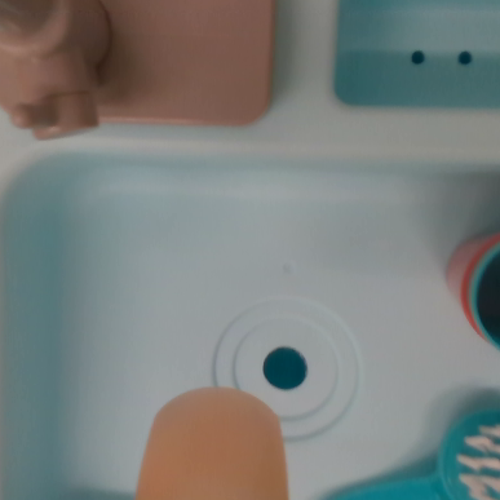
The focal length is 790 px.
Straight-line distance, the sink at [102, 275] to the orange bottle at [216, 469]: 19.9 centimetres.
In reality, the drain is 1.8 centimetres wide.
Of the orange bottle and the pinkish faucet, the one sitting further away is the pinkish faucet.
